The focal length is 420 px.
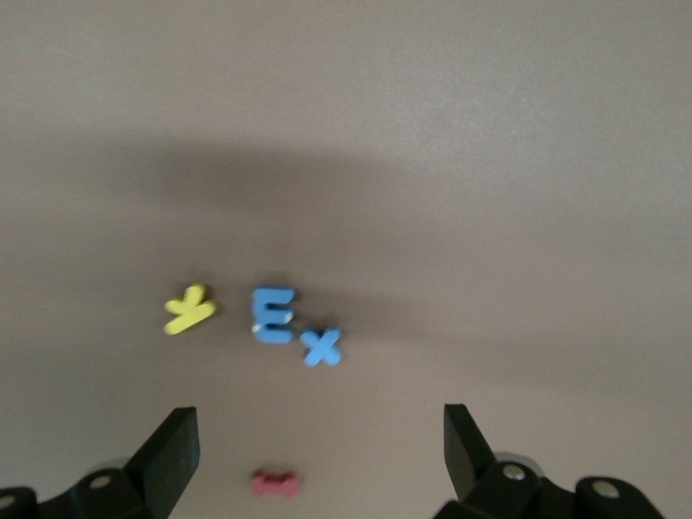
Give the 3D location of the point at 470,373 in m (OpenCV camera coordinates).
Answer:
(0.082, 0.075, 0.279)

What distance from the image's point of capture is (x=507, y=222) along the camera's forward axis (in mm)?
252

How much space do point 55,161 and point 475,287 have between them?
0.267m

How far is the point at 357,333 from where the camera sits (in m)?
0.274

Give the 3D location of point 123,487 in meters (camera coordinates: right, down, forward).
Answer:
(-0.055, 0.055, 0.101)

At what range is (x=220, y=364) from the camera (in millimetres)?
282

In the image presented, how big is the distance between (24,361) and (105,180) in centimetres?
14.5

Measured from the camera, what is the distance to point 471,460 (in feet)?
0.371

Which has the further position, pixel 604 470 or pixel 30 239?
pixel 604 470

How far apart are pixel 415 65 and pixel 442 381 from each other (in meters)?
0.198

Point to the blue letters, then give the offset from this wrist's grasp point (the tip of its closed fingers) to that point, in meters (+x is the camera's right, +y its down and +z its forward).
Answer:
(266, 316), offset (-0.041, -0.025, 0.101)

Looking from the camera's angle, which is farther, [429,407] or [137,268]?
[429,407]

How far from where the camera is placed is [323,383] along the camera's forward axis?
0.284 meters

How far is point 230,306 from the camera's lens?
0.890ft

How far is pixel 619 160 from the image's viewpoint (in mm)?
241

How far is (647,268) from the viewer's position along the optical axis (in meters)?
0.257

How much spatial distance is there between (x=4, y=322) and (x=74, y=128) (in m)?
0.142
